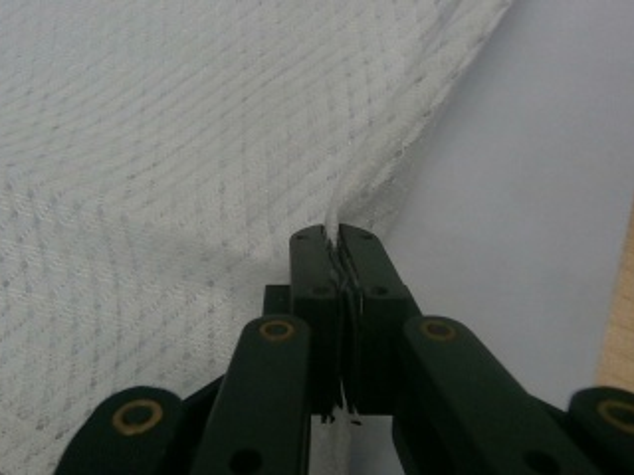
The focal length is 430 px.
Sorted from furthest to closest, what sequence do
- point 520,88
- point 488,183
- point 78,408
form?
point 520,88, point 488,183, point 78,408

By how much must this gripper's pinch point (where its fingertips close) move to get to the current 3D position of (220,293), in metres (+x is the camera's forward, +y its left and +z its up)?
(-0.001, 0.028, -0.008)

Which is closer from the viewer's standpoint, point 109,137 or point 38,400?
point 38,400

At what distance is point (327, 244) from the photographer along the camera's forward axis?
9.8cm

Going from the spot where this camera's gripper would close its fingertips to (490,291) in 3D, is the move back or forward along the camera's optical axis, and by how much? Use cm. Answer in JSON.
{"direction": "forward", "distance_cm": 2.4}

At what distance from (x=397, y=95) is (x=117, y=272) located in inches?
3.79

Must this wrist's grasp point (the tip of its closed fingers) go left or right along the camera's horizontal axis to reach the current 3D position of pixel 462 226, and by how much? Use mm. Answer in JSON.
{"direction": "right", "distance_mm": 39}

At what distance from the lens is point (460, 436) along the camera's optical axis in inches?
2.05

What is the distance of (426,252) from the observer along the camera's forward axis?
4.84 inches

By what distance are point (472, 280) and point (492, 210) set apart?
0.021m

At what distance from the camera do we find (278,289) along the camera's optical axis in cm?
8.8

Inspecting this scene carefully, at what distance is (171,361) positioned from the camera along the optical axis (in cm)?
10.3

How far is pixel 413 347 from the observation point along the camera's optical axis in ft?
0.218

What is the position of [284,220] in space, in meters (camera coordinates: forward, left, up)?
(0.121, 0.009, 0.005)

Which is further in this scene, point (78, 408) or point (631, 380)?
point (631, 380)

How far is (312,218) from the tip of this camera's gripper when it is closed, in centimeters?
1.6

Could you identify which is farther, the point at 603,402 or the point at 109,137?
the point at 109,137

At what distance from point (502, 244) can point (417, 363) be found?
78mm

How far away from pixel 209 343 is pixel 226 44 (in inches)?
4.29

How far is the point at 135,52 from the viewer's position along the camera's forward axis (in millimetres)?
156

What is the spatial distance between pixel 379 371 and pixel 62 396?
0.258ft

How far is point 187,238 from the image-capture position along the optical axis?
4.65 inches

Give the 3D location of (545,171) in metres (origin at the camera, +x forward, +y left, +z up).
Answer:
(0.136, -0.070, 0.020)

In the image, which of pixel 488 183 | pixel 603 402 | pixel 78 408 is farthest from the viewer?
pixel 488 183

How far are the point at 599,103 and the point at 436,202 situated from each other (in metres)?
0.079

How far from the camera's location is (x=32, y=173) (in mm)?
129

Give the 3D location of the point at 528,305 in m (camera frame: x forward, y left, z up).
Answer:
(0.139, -0.066, -0.022)
